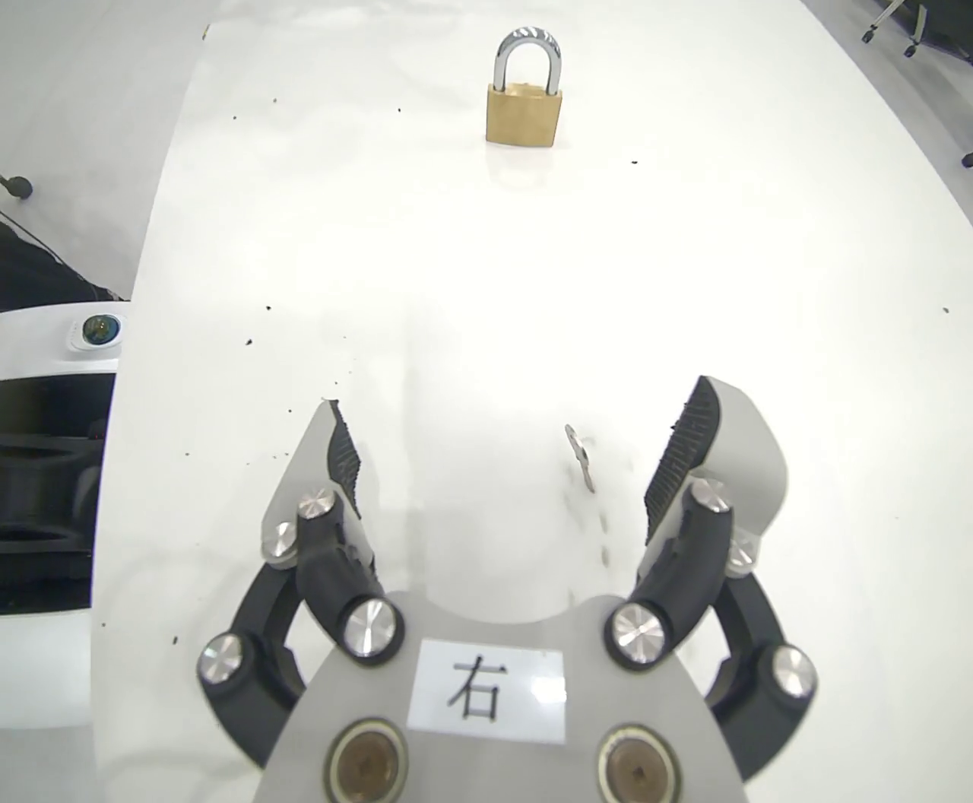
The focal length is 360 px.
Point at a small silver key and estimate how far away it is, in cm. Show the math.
Location: (581, 455)
Opposite edges: (569, 424), (594, 491)
Size in the image = sqrt((594 - 569)^2 + (491 - 424)^2) = 72 px
Actual size ≈ 3.2 cm
Distance = focal length * actual size / size in the image = 360 * 3.2 / 72 = 16.0 cm
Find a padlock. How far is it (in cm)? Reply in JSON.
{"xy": [524, 106], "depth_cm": 21.4}
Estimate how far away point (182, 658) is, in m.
0.134
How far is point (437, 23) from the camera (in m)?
0.279
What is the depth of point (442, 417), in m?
0.171
